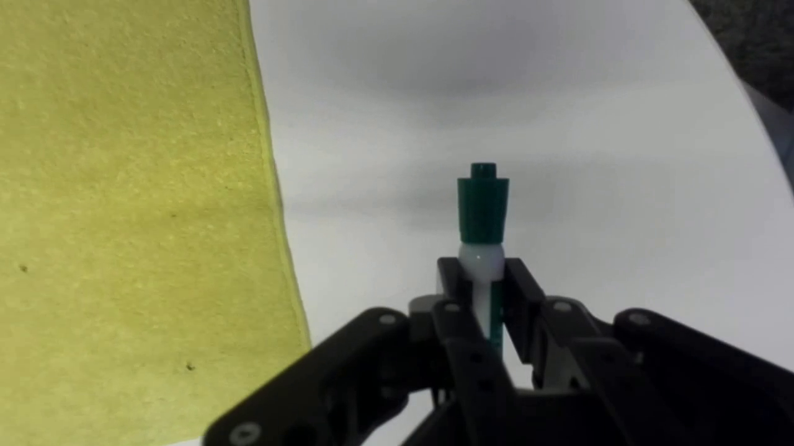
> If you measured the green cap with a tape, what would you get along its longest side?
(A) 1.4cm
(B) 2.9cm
B
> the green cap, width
1.7cm
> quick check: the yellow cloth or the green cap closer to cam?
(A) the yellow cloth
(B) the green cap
B
